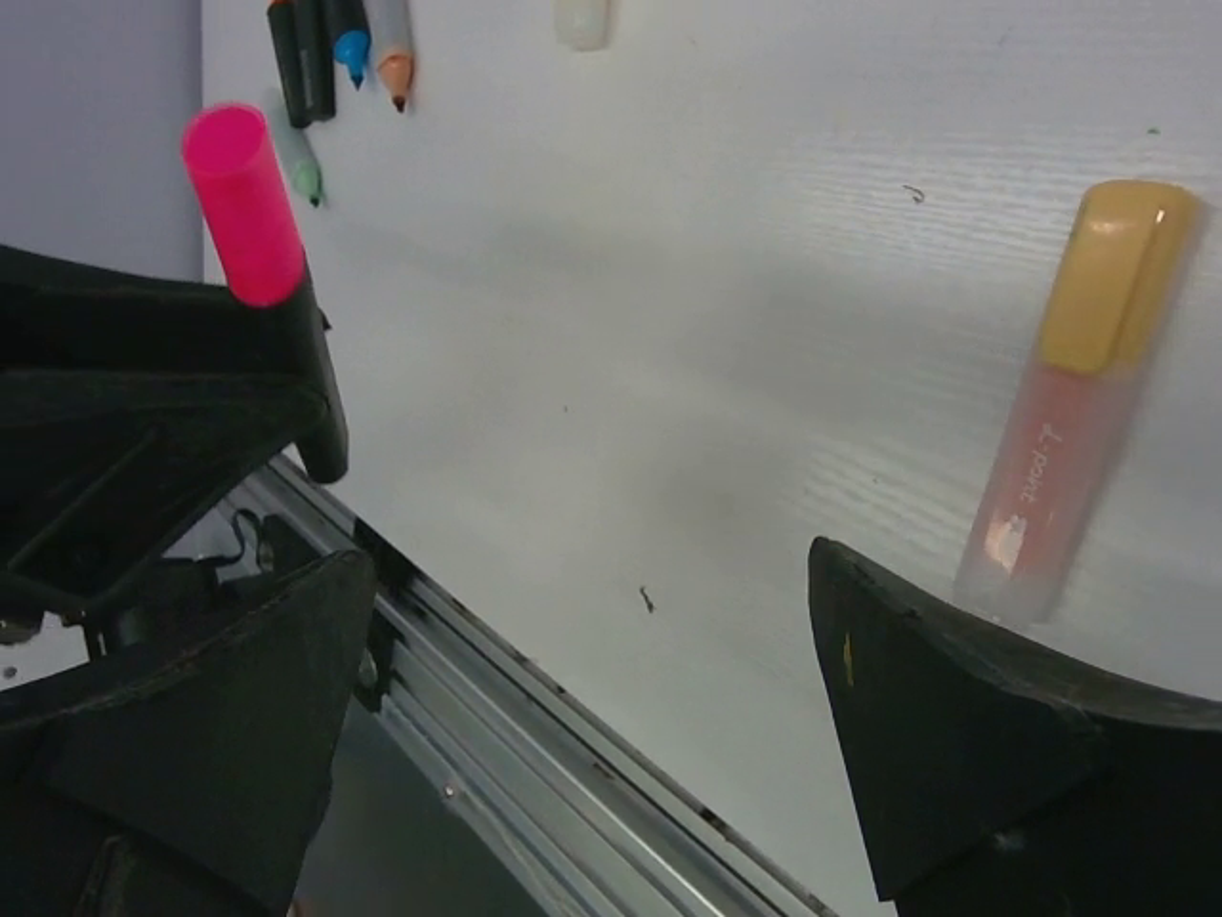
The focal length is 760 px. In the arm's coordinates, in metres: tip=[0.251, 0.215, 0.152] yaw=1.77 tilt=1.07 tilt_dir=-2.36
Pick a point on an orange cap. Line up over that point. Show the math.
Orange cap: pixel (1112, 277)
Going straight down, the gripper lands at: (889, 506)
Offset right in the picture: about 0.065 m
Offset up in the picture: about 0.058 m
Picture right, in the arm's axes = (cos(yaw), sin(yaw)) = (cos(1.77), sin(1.77)) = (-0.198, 0.980)
Picture up, in the arm's axes = (-sin(yaw), cos(yaw)) = (-0.980, -0.198)
Move = offset right * picture right + offset up * picture up = 0.065 * (-0.198, 0.980) + 0.058 * (-0.980, -0.198) = (-0.070, 0.052) m
Goal = tip + move = (0.251, 0.215) + (-0.070, 0.052) = (0.181, 0.267) m
Distance to move = sqrt((-0.070)^2 + 0.052^2) = 0.087 m
Already lined up (within 0.02 m)? 0.087 >= 0.02, so no
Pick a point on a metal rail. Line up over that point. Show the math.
Metal rail: pixel (516, 726)
Going straight down, the gripper lands at: (889, 506)
Offset right in the picture: about -0.213 m
Offset up in the picture: about -0.134 m
Picture right, in the arm's axes = (cos(yaw), sin(yaw)) = (cos(1.77), sin(1.77)) = (-0.198, 0.980)
Picture up, in the arm's axes = (-sin(yaw), cos(yaw)) = (-0.980, -0.198)
Move = offset right * picture right + offset up * picture up = -0.213 * (-0.198, 0.980) + (-0.134) * (-0.980, -0.198) = (0.173, -0.182) m
Goal = tip + move = (0.251, 0.215) + (0.173, -0.182) = (0.424, 0.033) m
Distance to move = sqrt(0.173^2 + (-0.182)^2) = 0.251 m
Already lined up (within 0.02 m)? 0.251 >= 0.02, so no
